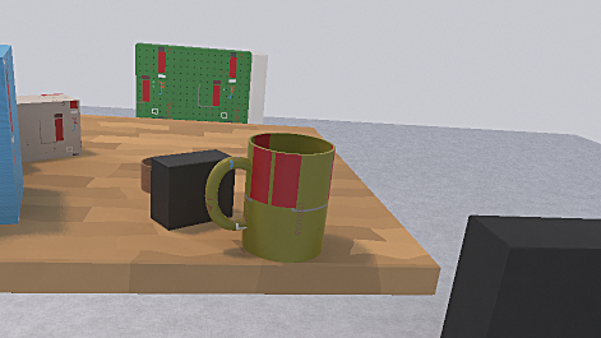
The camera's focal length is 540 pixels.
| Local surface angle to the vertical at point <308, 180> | 0 deg |
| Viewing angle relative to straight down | 74 deg |
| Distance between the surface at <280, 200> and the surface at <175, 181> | 102 mm |
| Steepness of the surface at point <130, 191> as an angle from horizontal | 0 deg |
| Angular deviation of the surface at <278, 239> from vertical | 0 deg |
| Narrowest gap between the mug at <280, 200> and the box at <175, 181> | 36 mm |
